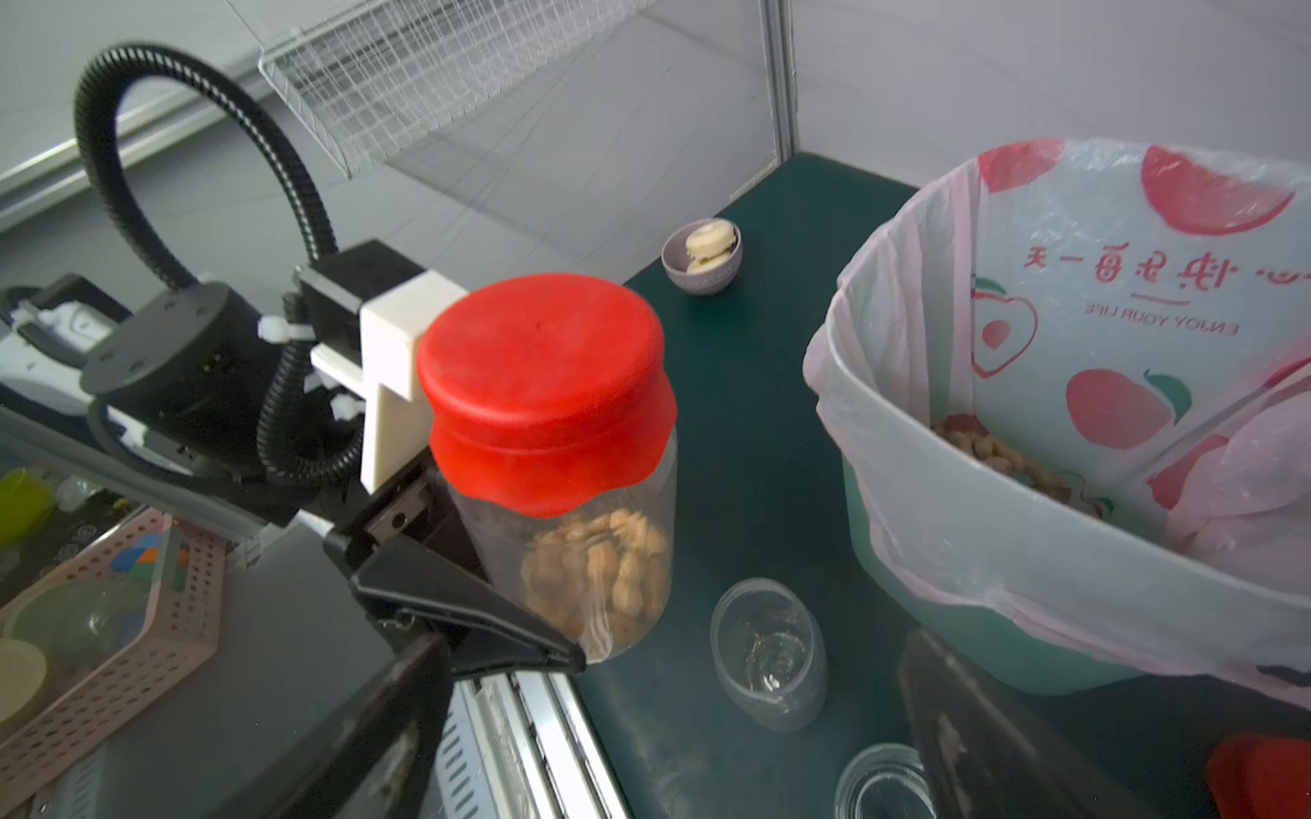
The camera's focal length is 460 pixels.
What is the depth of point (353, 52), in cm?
47.6
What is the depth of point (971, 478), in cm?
17.4
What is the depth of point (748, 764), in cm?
35.0
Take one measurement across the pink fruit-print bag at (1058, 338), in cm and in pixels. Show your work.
Actual size ~ 25.2 cm
Edges: (1058, 139), (1058, 643)
Apparent size = 643 - 139 = 504 px
